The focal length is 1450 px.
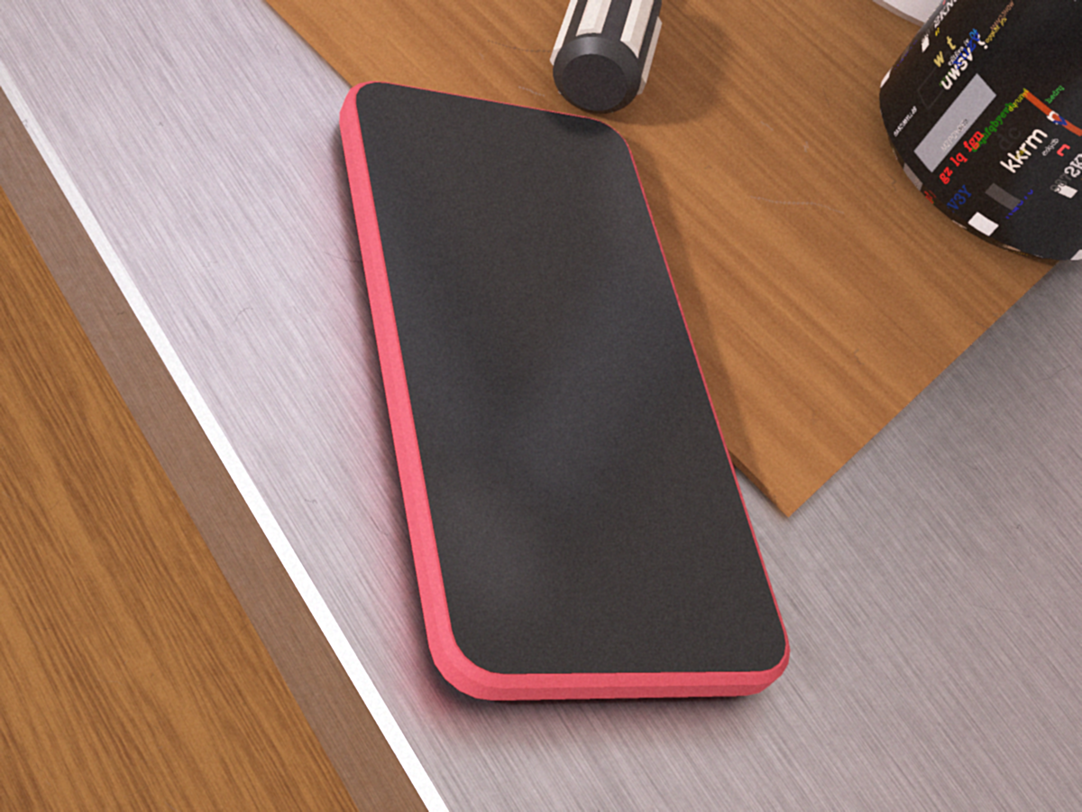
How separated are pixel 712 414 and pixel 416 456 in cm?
7.4

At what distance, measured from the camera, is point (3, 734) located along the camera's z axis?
115.4 centimetres

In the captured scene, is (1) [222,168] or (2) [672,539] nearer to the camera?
(2) [672,539]

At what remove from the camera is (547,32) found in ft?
1.31

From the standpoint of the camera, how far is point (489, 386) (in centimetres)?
30.1

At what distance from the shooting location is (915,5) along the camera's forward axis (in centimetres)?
47.5

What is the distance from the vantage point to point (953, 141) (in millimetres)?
405

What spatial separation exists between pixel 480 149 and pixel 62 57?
96mm

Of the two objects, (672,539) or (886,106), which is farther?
(886,106)

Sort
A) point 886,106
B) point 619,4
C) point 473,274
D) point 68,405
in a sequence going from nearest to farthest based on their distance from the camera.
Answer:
point 473,274 < point 619,4 < point 886,106 < point 68,405

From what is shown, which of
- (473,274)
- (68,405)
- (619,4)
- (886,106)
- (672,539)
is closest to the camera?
(672,539)

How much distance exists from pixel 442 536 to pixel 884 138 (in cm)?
22.7

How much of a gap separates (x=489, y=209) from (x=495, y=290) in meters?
0.03

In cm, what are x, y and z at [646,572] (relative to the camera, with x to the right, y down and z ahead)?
(2.1, 3.3, 28.8)

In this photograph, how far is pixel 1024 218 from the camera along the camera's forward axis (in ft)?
1.34

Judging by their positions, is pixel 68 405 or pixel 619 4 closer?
pixel 619 4

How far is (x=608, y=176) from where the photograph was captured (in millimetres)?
358

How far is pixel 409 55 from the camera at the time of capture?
0.37 meters

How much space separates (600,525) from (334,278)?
3.18 inches

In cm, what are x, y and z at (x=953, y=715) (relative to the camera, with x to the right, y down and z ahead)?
(8.9, 6.6, 31.2)

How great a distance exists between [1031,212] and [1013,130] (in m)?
0.03

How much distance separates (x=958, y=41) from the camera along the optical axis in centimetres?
40.0

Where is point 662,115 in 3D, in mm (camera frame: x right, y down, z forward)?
(33, -79, 396)
